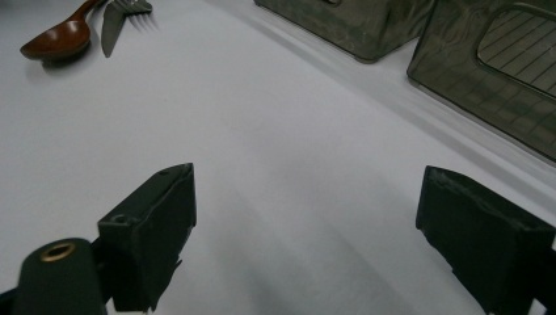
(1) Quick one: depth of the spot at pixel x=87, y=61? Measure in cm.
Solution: 22.8
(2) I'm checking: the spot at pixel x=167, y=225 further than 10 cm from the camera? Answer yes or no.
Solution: no
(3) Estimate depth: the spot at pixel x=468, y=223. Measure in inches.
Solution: 2.9
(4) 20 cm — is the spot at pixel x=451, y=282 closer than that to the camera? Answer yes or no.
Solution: yes
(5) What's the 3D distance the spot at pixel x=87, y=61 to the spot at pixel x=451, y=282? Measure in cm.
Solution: 28.3
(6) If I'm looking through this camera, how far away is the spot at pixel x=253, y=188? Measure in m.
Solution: 0.148
